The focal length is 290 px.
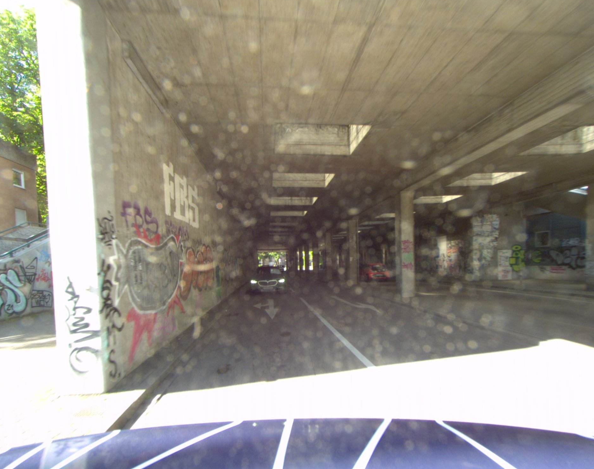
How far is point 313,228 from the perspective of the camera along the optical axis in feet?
86.8

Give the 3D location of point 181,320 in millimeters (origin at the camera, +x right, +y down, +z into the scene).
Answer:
(-2713, 1996, 6443)

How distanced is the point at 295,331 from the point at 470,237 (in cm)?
1675

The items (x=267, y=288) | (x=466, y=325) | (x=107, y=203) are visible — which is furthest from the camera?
(x=267, y=288)

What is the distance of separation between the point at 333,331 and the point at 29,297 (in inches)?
367

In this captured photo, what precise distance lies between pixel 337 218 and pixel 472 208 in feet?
28.2

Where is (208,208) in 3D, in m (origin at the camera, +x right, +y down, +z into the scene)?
(-3.19, -0.88, 10.41)

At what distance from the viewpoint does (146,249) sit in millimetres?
4914

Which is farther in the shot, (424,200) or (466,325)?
(424,200)

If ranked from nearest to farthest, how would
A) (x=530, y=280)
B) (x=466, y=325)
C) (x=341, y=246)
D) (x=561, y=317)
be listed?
1. (x=466, y=325)
2. (x=561, y=317)
3. (x=530, y=280)
4. (x=341, y=246)

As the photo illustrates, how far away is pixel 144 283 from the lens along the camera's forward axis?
4.73 meters

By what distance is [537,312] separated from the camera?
28.4ft

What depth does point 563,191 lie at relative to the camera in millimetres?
13561

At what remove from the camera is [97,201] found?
3567 millimetres

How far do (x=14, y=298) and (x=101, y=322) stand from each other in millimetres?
7506

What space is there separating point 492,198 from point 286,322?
1422cm

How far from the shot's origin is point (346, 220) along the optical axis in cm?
1871

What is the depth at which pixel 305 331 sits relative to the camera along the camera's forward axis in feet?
23.4

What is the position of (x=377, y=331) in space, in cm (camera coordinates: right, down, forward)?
(192, 236, 680)

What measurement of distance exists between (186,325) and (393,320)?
5.68 meters

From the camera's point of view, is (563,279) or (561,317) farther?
(563,279)

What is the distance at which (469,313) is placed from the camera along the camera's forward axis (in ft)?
26.9

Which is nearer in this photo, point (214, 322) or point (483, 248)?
point (214, 322)
